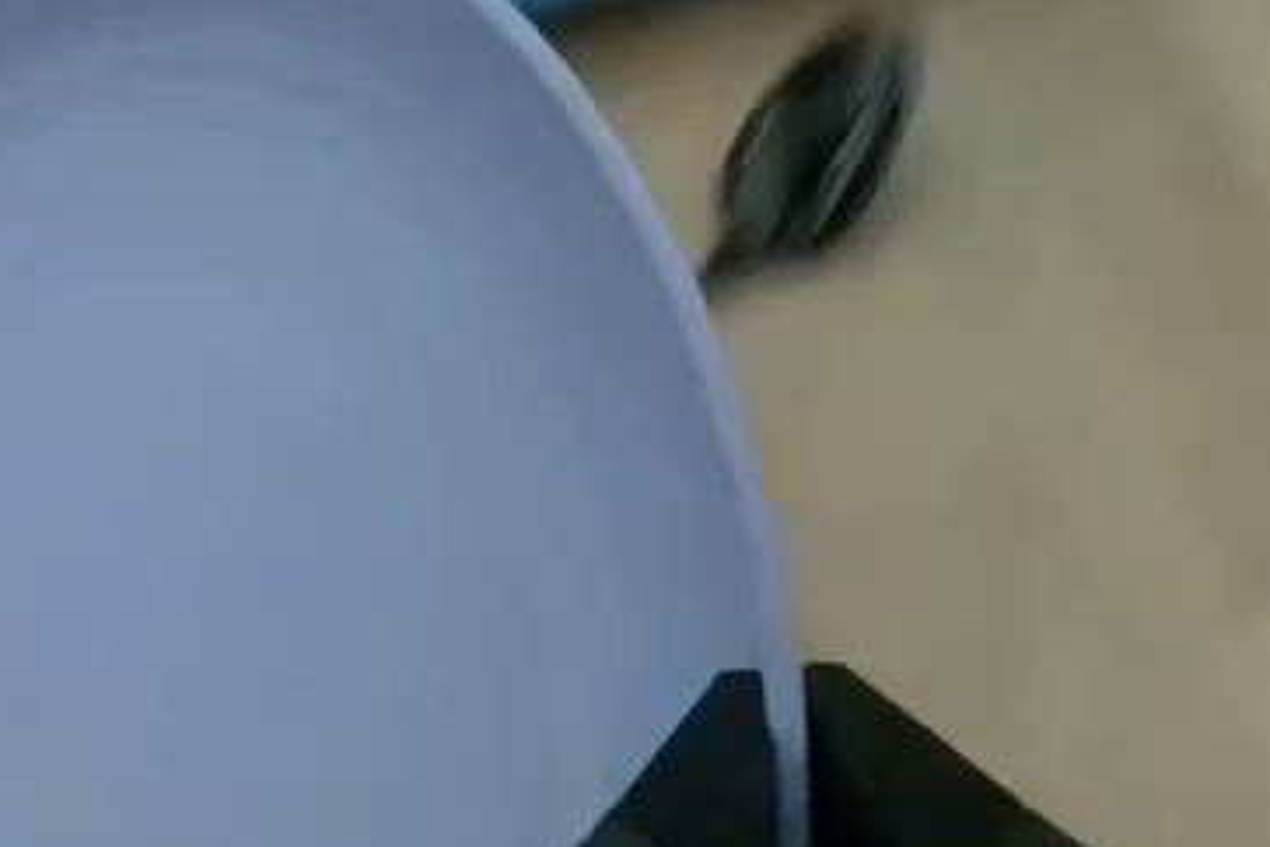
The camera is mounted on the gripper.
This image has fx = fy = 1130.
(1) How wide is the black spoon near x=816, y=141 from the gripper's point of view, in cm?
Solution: Approximately 3.5 cm
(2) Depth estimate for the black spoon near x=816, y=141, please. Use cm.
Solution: Approximately 25.9 cm
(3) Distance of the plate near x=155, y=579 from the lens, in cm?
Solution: Approximately 15.8 cm
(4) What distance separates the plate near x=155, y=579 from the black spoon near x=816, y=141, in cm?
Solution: Approximately 17.5 cm
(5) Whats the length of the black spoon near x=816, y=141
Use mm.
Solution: Approximately 63 mm
